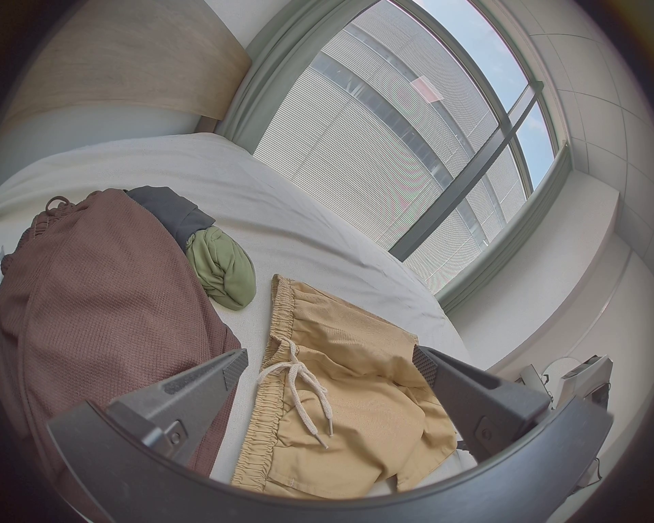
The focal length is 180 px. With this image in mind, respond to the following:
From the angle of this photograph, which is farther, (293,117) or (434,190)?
(434,190)

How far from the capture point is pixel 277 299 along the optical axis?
24.9 centimetres

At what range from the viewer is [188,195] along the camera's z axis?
29.9cm

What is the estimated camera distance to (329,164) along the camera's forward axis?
107.4 cm

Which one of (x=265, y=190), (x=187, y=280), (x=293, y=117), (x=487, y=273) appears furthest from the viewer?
(x=487, y=273)

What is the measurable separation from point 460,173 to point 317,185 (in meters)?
1.187

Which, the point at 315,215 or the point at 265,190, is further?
the point at 315,215

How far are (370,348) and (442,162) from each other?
1.488 meters

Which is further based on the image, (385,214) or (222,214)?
(385,214)

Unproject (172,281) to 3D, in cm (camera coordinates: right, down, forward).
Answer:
(-16.1, 2.1, 14.7)

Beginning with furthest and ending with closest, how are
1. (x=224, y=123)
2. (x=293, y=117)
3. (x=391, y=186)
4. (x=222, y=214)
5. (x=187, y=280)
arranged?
(x=391, y=186)
(x=293, y=117)
(x=224, y=123)
(x=222, y=214)
(x=187, y=280)

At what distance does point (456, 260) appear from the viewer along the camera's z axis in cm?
149.2

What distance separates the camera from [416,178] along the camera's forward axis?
1165mm

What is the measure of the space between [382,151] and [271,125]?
0.736 metres

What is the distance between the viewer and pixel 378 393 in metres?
0.235

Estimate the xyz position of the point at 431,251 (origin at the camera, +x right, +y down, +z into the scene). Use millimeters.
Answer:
(926, -92, 1412)

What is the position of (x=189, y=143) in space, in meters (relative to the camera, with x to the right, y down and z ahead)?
(-0.511, -0.440, 0.472)

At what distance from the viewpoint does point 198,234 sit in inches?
8.27

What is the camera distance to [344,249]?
0.676 metres

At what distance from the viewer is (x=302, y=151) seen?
3.308 feet

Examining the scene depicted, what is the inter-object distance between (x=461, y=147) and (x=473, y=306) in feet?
5.168

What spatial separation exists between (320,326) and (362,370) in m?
0.099

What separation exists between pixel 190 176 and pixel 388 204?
4.103ft
